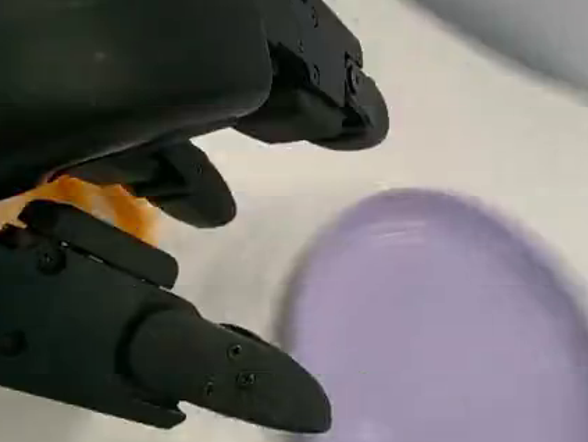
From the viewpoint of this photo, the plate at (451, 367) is 32 cm away.
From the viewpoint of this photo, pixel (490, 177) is 44 cm away.
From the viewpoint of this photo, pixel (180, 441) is 23 cm away.
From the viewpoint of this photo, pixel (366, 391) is 28 cm away.
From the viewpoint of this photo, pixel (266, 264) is 29 cm away.
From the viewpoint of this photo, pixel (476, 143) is 45 cm away.
